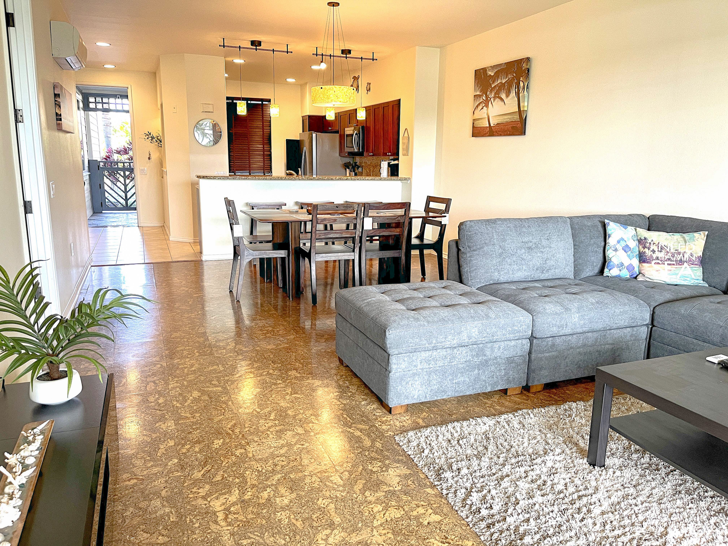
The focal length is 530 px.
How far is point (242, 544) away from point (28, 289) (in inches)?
57.8

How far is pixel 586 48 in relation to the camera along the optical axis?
4.69 meters

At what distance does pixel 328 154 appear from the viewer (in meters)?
9.39

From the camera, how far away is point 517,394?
2.84 meters

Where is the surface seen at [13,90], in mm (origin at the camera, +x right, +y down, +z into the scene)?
(-2032, -1057, 3068)

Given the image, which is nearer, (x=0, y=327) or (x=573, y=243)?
(x=0, y=327)

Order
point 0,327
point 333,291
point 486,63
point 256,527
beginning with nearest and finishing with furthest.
point 256,527, point 0,327, point 333,291, point 486,63

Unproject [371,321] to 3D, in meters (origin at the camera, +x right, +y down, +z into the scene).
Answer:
(0.04, 0.24, 2.62)

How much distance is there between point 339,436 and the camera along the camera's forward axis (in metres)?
2.37

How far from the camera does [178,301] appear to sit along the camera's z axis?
4578mm

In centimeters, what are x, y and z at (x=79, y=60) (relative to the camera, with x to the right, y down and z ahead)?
(-243, -181, 451)

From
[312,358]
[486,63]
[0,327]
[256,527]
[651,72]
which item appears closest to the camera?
[256,527]

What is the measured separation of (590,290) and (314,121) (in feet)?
25.1

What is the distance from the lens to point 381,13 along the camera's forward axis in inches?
208

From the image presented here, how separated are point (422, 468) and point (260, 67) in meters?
7.86

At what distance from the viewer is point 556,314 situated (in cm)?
278

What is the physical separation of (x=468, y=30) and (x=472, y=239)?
366 centimetres

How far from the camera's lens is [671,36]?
3.95 metres

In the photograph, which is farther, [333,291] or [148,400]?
[333,291]

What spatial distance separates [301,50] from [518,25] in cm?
298

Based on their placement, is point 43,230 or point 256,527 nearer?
point 256,527

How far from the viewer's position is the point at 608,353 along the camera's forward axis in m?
2.95

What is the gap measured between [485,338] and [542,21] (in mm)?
3957
